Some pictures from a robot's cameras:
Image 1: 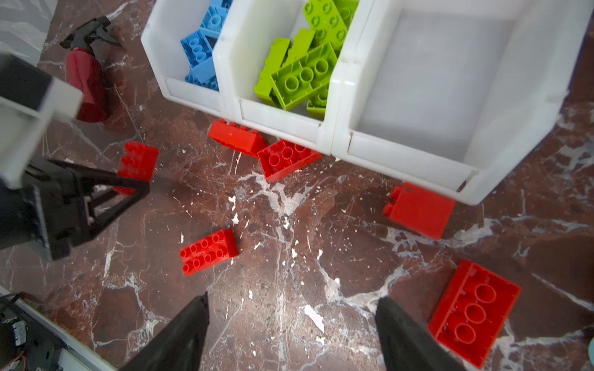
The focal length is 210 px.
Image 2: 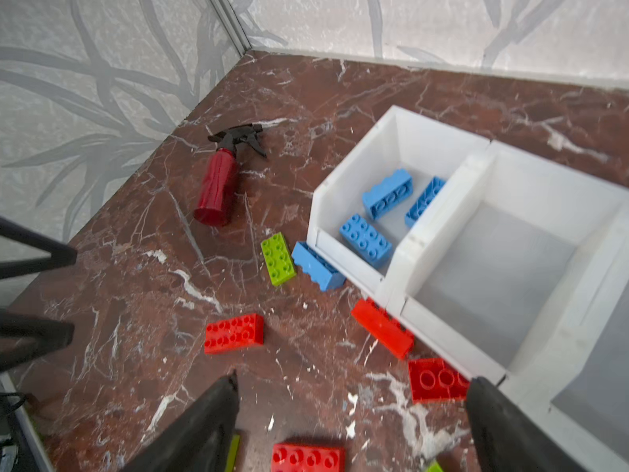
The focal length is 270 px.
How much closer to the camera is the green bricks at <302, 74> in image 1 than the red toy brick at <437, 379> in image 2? 3.6 cm
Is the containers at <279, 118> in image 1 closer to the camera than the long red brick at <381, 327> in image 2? Yes
